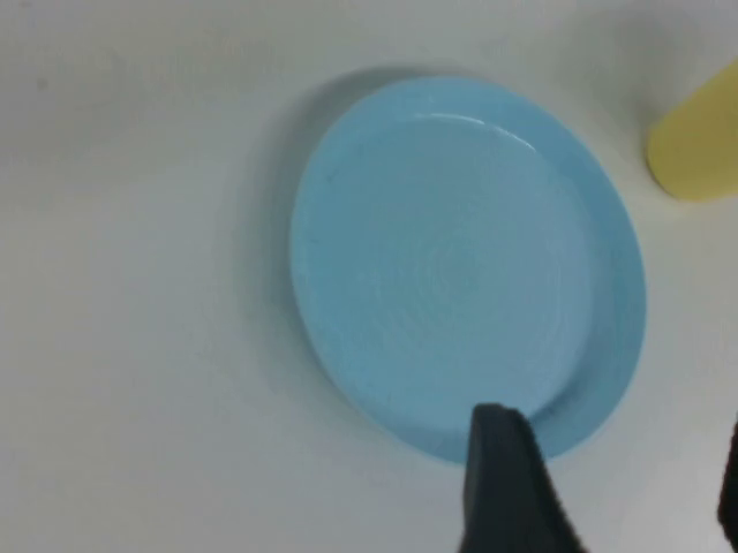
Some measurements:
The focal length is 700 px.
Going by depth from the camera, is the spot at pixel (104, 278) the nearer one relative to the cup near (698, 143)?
Yes.

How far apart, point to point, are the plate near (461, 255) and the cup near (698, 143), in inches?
5.8

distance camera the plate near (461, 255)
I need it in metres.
0.338

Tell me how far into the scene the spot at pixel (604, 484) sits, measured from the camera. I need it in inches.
13.3

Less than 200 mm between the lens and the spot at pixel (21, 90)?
No.

